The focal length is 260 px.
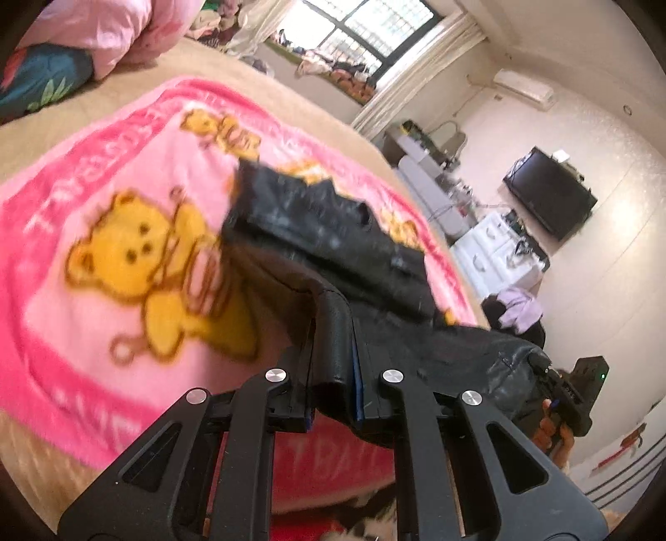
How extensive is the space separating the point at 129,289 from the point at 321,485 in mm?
232

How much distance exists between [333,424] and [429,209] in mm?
2093

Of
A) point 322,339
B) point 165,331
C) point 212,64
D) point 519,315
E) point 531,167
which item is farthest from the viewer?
point 531,167

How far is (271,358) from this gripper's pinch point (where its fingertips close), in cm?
12.5

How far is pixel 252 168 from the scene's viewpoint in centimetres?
37.3

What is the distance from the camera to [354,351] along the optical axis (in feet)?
0.304

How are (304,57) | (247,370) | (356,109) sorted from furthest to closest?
(356,109) > (304,57) > (247,370)

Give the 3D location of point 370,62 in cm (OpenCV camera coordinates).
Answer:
(52.8, -281.0, 270.1)

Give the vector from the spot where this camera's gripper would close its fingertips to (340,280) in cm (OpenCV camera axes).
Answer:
(1.1, -1.5, 20.8)

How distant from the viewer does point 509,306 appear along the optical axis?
126.3 cm

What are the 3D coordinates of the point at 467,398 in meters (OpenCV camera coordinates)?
(0.044, 0.043, 0.066)

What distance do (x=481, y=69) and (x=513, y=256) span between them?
270.2 cm

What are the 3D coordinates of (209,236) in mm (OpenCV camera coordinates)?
(-140, -33, 269)

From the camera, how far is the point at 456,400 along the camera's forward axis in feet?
0.224

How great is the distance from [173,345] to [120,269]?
0.082 metres

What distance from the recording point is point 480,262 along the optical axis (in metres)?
1.569

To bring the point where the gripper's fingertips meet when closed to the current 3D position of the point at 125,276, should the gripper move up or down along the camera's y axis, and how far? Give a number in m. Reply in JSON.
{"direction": "up", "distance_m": 0.025}

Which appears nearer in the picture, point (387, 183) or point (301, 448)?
point (301, 448)

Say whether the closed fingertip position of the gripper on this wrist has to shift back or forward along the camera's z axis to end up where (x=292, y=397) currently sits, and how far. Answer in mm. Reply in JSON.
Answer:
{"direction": "back", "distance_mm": 57}

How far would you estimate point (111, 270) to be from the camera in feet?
0.518

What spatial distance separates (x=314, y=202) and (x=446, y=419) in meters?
0.375

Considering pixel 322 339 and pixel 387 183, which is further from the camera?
pixel 387 183

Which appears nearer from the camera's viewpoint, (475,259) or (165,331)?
(165,331)

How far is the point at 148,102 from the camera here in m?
0.351

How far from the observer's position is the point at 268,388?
0.240 ft

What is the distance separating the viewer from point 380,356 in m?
0.091

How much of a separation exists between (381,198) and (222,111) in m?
0.581
